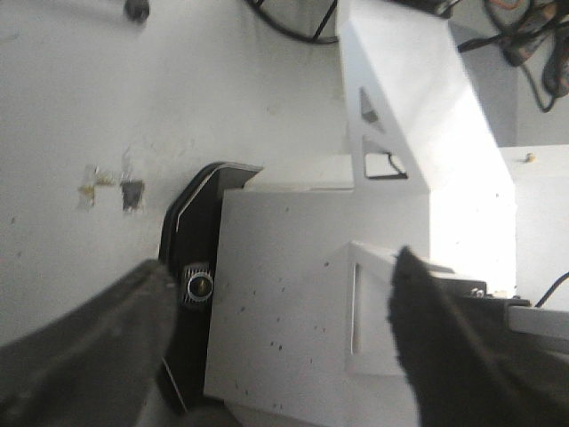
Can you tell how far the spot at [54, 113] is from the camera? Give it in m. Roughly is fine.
0.94 meters.
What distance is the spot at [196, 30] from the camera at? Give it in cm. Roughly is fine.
110 centimeters.
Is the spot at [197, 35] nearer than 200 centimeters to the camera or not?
Yes.
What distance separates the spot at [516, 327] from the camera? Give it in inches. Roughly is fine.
11 inches.
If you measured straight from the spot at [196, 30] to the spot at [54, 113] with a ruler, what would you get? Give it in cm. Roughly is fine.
39 centimeters.
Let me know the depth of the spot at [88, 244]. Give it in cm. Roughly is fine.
93 centimeters.
